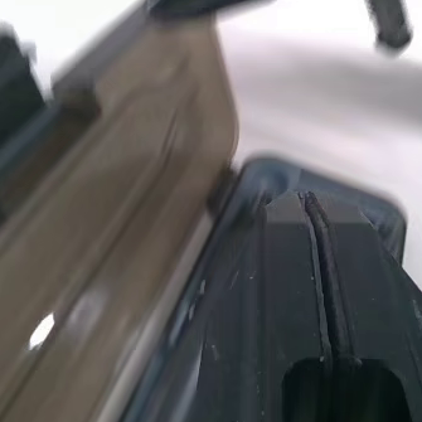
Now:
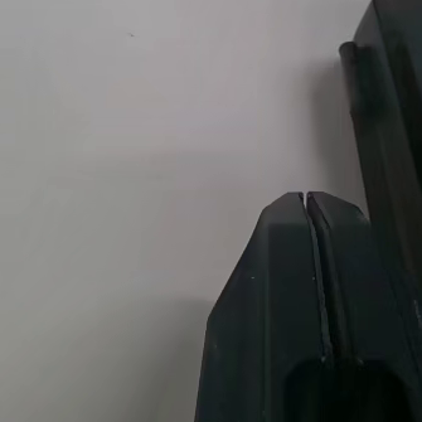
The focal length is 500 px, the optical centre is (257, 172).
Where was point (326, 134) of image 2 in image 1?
[206, 229]
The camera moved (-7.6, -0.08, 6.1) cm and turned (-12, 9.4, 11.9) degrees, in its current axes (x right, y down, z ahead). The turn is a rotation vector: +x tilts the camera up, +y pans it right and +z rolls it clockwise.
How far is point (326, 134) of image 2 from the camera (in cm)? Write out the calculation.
Match in image 1: (206, 229)
Lens distortion: small
Without the rotation = (206, 229) rotated by (12, -9.4, -11.9) degrees = (124, 143)
Disparity in x = 124 − 326 = -202 px
Pixels from centre = 124 − 257 = -133 px
Depth = (focal length × move right − pixels from centre × move ahead) ÷ disparity = (500 × (-7.6) − (-133) × 6.1) ÷ (-202) = (-3800 − (-811.3)) ÷ (-202) = -2988.7 ÷ (-202) = 14.8 cm
